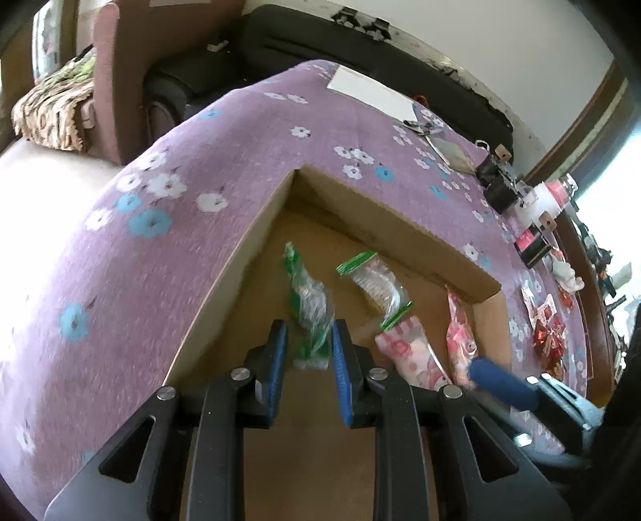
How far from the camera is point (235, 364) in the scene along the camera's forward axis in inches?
4.28

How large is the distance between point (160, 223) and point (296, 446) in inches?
5.64

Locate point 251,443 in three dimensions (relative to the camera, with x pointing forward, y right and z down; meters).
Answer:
(0.091, -0.027, 0.085)

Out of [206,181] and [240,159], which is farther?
[240,159]

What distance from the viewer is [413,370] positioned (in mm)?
121

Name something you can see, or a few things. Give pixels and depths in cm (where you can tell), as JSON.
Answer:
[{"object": "cardboard box", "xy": [401, 229], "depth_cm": 15.6}, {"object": "green-and-clear snack packet", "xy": [311, 309]}]

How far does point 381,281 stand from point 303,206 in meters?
0.071

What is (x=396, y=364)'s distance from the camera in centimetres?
12.7

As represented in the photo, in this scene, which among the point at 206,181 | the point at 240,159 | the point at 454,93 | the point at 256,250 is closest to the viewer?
the point at 256,250

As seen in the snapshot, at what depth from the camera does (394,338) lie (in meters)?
0.130

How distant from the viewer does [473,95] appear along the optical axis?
98.6cm

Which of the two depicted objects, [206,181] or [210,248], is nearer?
[210,248]

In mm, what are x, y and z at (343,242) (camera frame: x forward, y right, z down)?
(168, 23, -14)

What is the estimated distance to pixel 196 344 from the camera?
8.8 centimetres

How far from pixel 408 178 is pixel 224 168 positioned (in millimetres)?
201

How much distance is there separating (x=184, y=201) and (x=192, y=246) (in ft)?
0.112

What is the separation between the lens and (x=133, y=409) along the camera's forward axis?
3.06 inches

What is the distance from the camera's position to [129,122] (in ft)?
2.569
